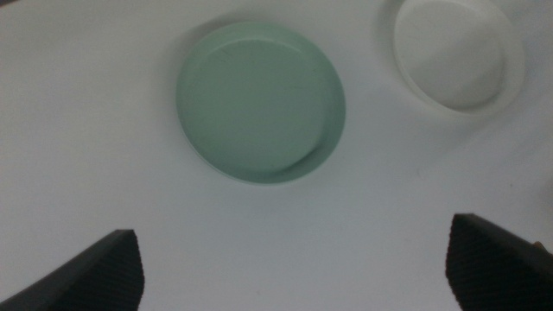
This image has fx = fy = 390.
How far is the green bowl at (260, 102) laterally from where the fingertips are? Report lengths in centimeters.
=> 2.1 centimeters to the left
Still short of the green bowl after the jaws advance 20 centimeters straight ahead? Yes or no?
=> yes
